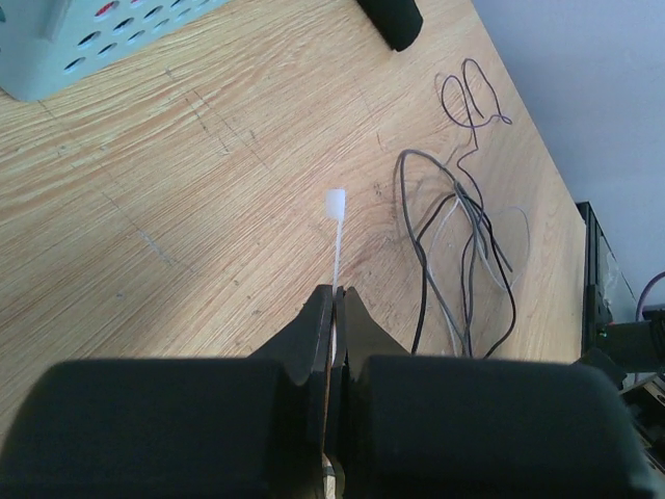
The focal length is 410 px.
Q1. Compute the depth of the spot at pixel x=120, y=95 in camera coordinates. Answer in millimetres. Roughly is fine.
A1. 171 mm

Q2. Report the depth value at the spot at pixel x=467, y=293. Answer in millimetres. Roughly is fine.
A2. 338 mm

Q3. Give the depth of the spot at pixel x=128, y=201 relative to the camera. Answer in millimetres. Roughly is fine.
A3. 162 mm

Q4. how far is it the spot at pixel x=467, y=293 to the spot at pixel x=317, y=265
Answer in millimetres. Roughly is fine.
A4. 166 mm

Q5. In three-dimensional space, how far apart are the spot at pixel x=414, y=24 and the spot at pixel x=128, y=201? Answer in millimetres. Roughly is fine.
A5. 298 mm

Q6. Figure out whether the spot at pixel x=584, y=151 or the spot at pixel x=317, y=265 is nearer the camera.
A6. The spot at pixel x=317, y=265

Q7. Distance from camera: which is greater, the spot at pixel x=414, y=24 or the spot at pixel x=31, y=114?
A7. The spot at pixel x=414, y=24

